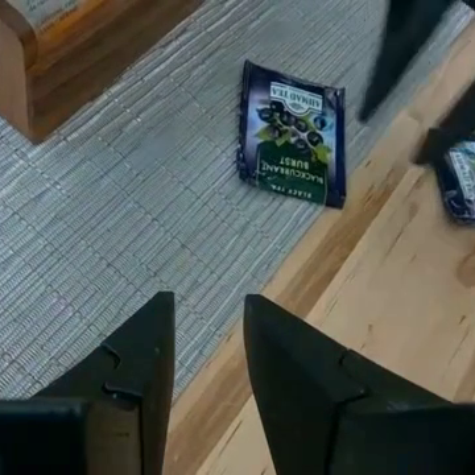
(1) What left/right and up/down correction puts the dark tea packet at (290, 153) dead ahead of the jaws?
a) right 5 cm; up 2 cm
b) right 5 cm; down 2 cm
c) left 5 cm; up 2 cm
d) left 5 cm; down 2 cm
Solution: a) right 5 cm; up 2 cm
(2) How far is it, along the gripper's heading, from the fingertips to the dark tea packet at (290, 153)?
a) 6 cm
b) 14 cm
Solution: b) 14 cm
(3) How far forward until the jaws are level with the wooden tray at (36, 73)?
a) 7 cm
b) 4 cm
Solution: a) 7 cm
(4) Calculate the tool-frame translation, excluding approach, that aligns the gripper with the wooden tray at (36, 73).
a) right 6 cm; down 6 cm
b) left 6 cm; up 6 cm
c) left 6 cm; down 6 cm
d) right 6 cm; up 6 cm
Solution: b) left 6 cm; up 6 cm
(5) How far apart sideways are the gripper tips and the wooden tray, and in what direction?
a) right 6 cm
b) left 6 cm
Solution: b) left 6 cm
